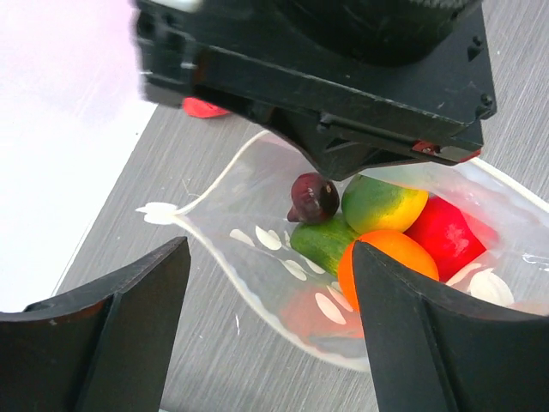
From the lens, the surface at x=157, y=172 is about 0.538 metres away.
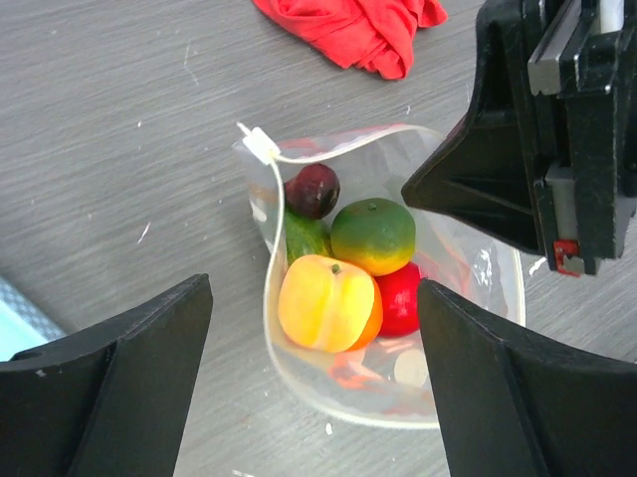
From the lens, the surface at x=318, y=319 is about 0.246 metres away.
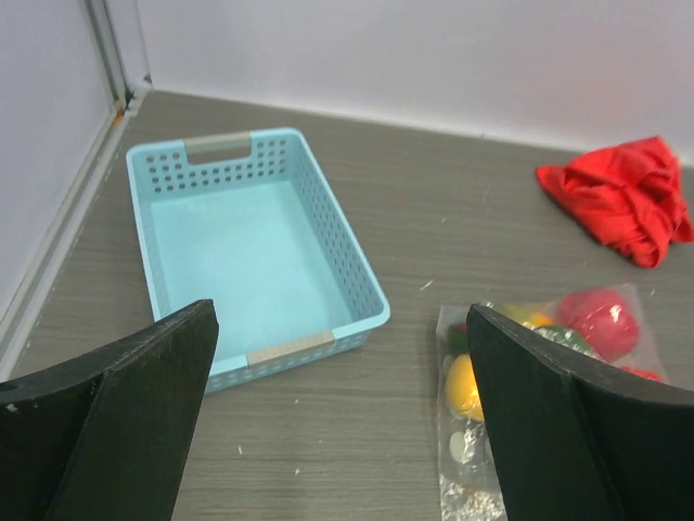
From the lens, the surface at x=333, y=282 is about 0.517 metres away.
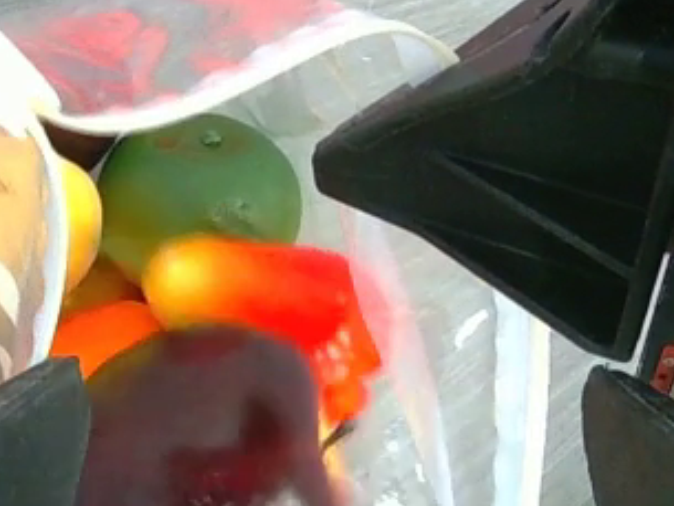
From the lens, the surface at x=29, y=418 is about 0.122 metres away.
